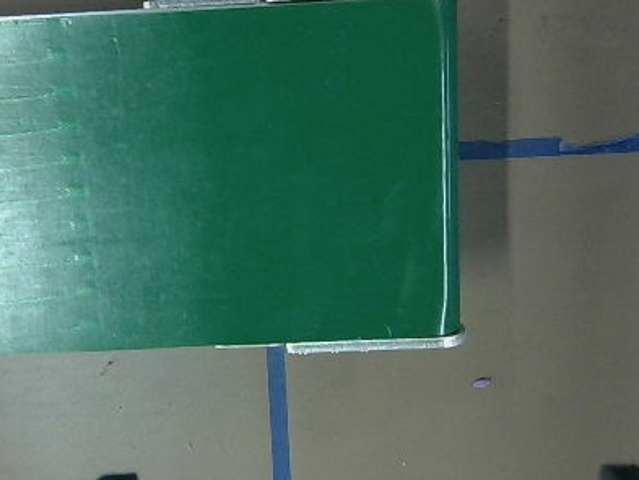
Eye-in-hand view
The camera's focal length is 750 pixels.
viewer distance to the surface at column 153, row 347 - 0.34 metres.
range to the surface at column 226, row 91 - 0.32 metres.
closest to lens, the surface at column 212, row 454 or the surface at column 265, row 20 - The surface at column 265, row 20.
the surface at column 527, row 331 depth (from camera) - 0.41 metres.
